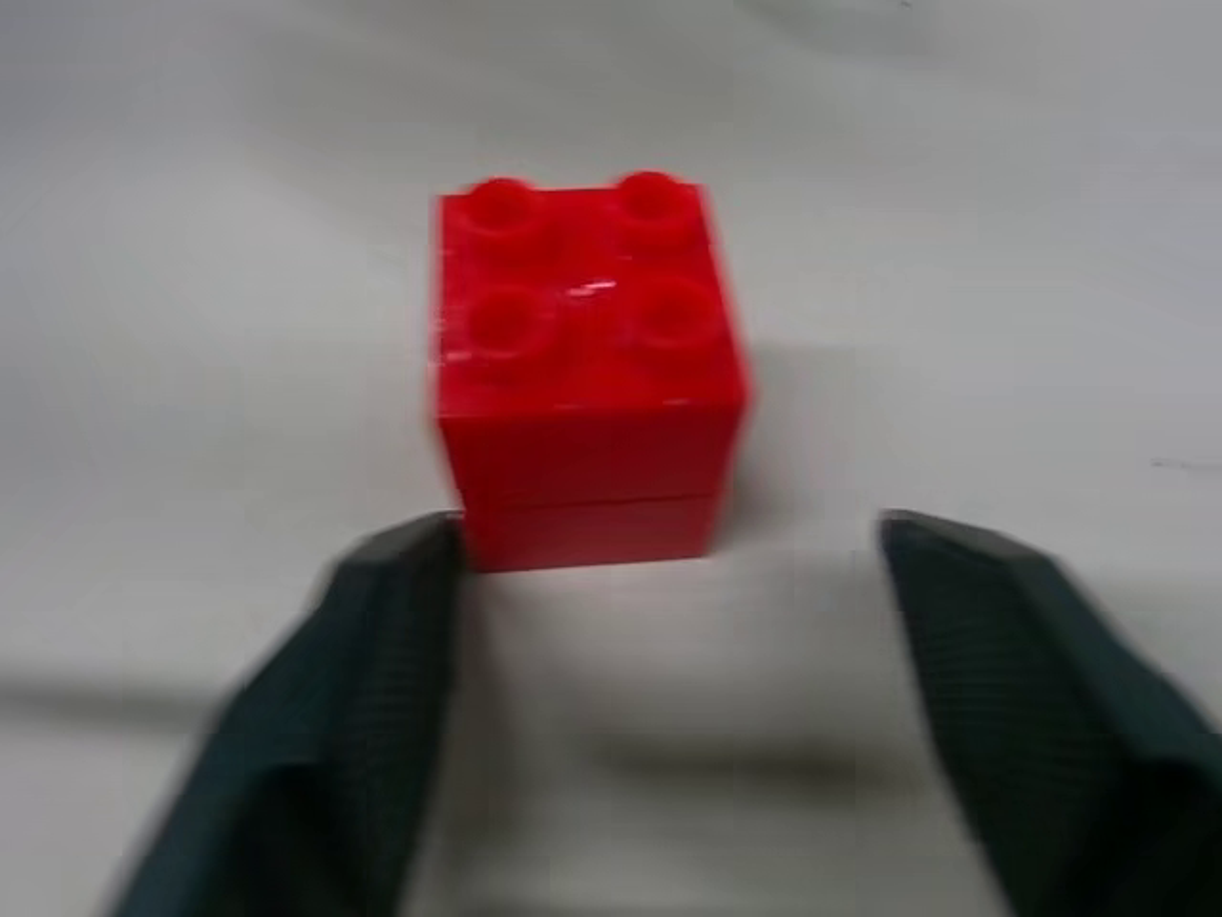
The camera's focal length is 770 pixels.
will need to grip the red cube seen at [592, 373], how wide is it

It measures about 32 millimetres.

